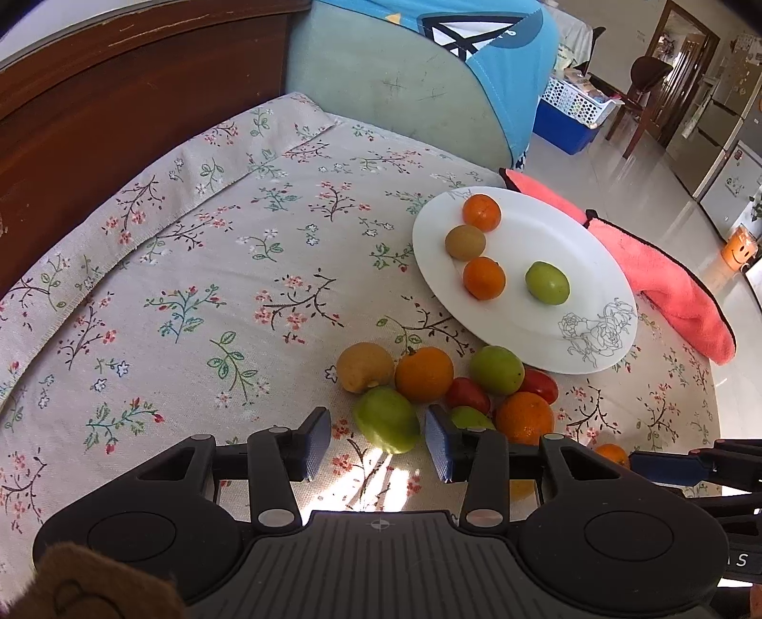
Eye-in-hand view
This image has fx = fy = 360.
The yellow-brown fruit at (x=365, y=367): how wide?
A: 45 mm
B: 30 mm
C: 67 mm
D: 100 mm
B
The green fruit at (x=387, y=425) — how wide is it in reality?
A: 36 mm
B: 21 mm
A
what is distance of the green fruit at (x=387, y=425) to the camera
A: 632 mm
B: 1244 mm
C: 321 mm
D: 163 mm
D
